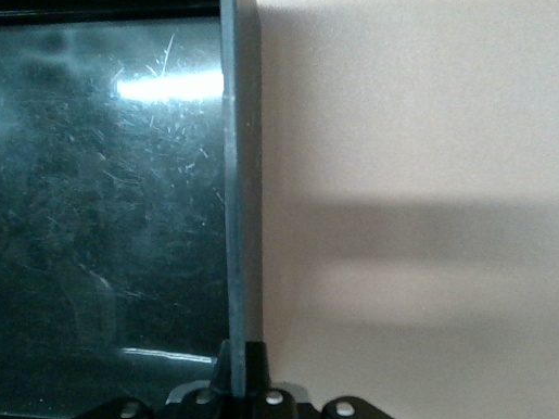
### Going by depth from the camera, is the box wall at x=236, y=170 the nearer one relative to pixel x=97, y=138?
Yes

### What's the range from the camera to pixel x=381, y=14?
8 in

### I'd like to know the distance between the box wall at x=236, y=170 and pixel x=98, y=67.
5 in

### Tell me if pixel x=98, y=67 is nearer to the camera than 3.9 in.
No

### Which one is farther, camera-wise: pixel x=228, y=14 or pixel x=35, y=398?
Pixel x=35, y=398

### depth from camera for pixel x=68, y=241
9 in

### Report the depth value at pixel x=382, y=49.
8 in

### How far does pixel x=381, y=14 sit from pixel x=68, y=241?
8 in

